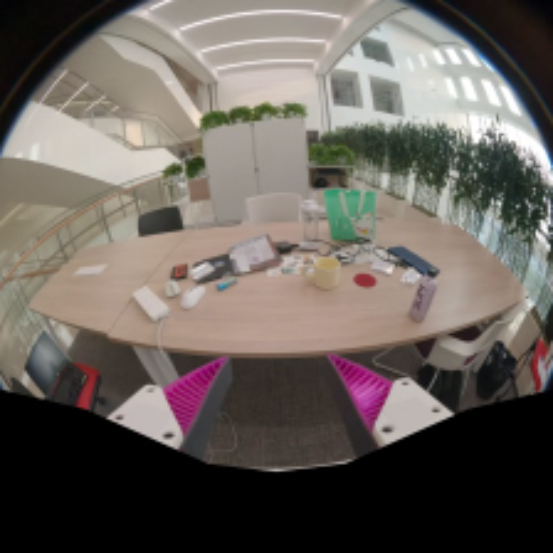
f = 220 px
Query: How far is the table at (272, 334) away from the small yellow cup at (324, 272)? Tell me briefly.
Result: Around 279 mm.
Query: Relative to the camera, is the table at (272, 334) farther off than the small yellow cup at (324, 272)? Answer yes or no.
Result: No.
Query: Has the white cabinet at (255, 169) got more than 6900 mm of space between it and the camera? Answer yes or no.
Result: No.
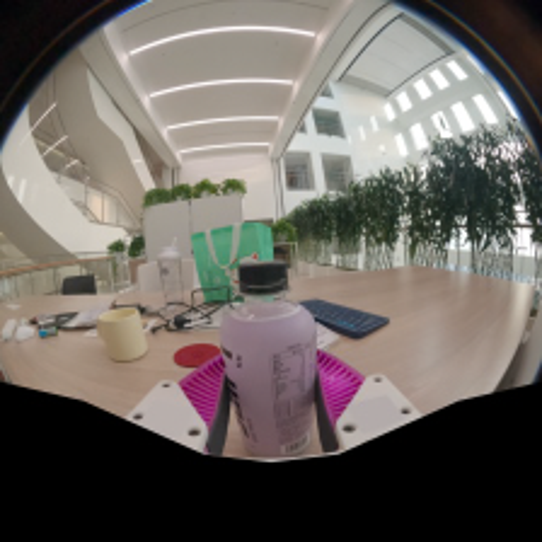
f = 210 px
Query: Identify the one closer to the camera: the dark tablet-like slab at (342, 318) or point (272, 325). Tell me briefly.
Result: Point (272, 325).
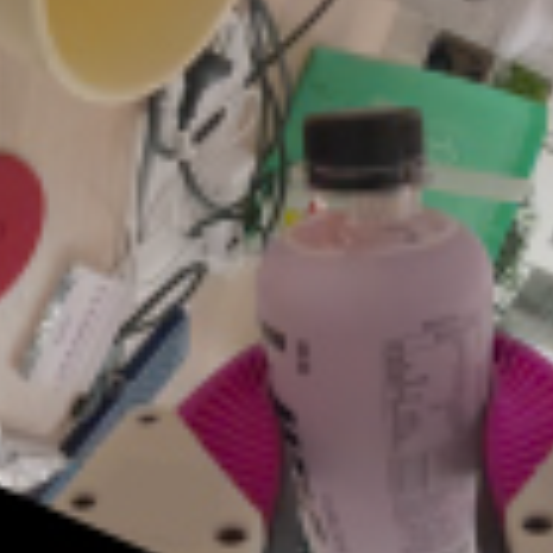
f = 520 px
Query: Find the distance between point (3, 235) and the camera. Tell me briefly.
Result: Roughly 239 mm.
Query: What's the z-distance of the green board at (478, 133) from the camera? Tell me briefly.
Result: The depth is 458 mm.
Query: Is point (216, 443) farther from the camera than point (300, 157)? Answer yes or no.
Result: No.
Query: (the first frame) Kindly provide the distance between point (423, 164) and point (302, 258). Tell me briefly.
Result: Approximately 3155 mm.
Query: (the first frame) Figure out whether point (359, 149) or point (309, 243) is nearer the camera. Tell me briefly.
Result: That's point (309, 243).
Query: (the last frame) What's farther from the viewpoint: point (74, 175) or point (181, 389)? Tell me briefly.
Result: The farther one is point (181, 389).
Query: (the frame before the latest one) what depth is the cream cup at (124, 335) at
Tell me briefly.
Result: I'd estimate 295 mm.
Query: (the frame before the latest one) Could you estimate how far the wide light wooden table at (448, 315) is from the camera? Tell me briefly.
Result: It's roughly 363 mm from the lens.
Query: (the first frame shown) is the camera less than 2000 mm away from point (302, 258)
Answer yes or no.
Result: Yes.
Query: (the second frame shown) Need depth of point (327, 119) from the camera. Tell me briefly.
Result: 5486 mm.
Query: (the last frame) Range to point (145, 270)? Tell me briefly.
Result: Depth: 409 mm.
